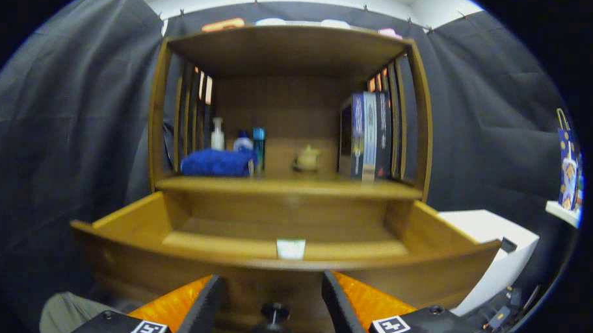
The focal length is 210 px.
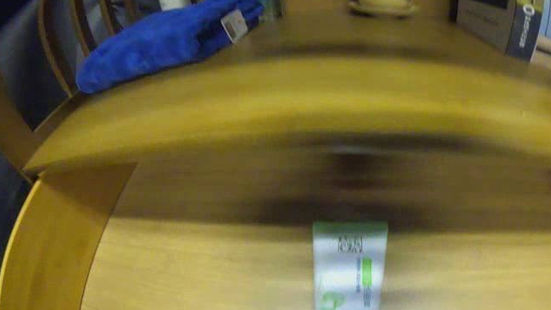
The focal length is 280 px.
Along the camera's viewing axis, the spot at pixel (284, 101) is 15.6 centimeters out.
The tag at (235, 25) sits 26.4 centimeters from the camera.
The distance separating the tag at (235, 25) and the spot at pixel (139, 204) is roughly 23.1 centimeters.
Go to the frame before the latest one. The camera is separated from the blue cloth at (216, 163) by 48.7 centimeters.
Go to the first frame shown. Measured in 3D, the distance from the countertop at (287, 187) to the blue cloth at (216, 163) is 20.1 centimeters.
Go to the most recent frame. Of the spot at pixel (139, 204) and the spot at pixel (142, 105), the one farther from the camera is the spot at pixel (139, 204).
